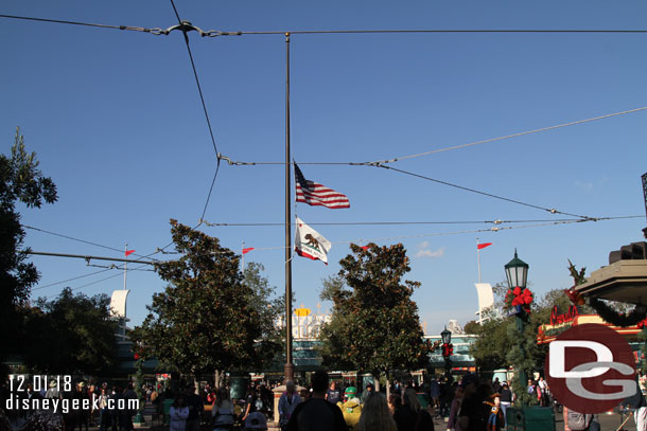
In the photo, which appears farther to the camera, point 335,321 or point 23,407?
point 335,321

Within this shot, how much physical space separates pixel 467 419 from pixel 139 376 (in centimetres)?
3618

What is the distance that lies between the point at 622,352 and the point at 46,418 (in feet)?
23.9

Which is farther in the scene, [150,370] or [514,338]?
[150,370]

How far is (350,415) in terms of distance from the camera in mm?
8305

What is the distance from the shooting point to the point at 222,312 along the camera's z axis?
31.8 m

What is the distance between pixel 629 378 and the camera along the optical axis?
5.88 m

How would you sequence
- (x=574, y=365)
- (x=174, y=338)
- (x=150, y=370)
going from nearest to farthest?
(x=574, y=365)
(x=174, y=338)
(x=150, y=370)

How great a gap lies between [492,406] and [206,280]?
960 inches

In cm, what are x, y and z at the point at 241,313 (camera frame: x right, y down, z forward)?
(-435, 522, 3177)

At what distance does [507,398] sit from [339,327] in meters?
28.6

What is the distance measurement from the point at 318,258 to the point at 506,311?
299 inches

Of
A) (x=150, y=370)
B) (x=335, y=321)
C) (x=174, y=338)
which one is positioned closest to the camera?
(x=174, y=338)

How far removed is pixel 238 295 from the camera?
3238 cm

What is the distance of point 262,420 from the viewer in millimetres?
11016

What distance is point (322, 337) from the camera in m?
54.6

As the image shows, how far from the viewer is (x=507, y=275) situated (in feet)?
43.4

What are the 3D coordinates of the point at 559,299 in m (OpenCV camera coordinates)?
(25.08, 8.90, 63.81)

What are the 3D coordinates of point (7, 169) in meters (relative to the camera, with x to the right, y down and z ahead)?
(-8.53, -1.23, 16.23)

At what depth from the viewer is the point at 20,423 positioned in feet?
25.4

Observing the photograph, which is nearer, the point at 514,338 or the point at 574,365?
the point at 574,365

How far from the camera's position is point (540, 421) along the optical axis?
10555 mm

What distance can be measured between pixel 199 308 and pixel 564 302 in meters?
44.6
